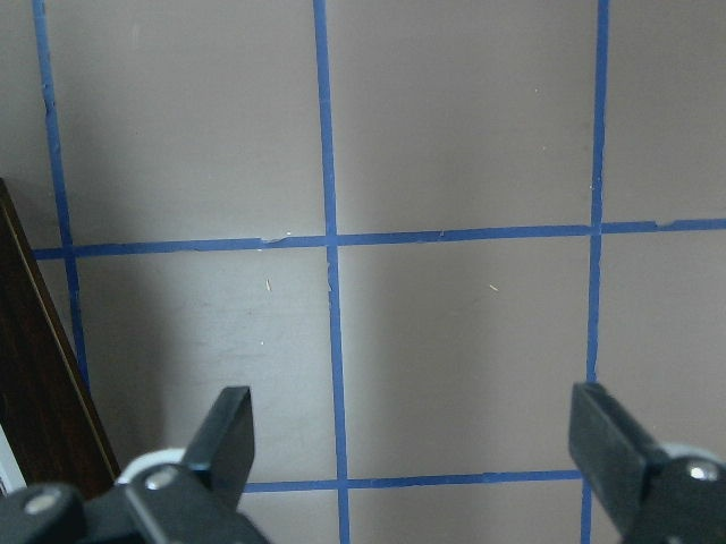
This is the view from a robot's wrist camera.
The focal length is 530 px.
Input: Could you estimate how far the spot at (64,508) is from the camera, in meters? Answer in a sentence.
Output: The spot at (64,508) is at a depth of 0.092 meters.
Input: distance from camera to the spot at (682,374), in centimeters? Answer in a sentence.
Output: Seen from the camera, the spot at (682,374) lies at a depth of 49.8 centimeters.
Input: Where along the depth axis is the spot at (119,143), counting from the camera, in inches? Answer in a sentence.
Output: From the viewpoint of this photo, the spot at (119,143) is 18.2 inches away.
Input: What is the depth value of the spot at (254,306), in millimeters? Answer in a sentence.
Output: Measured from the camera, the spot at (254,306) is 487 millimeters away.
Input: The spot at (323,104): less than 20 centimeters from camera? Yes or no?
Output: no
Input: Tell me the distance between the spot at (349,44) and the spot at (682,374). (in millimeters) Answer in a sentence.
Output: The real-world distance between the spot at (349,44) and the spot at (682,374) is approximately 428 millimeters.
